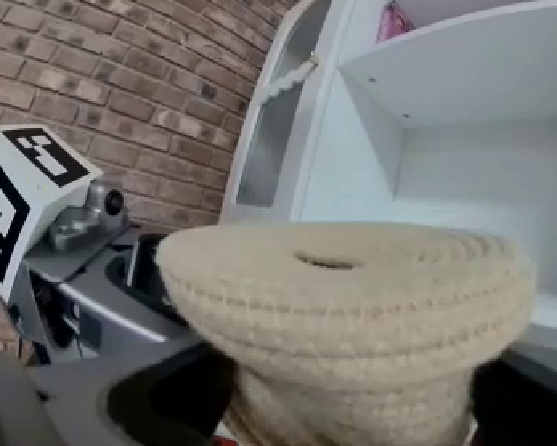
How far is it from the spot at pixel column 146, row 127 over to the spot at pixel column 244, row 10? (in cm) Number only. 47
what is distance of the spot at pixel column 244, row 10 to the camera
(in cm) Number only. 65
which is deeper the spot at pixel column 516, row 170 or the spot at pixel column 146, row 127 spot at pixel column 146, row 127
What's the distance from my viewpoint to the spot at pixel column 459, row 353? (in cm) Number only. 4
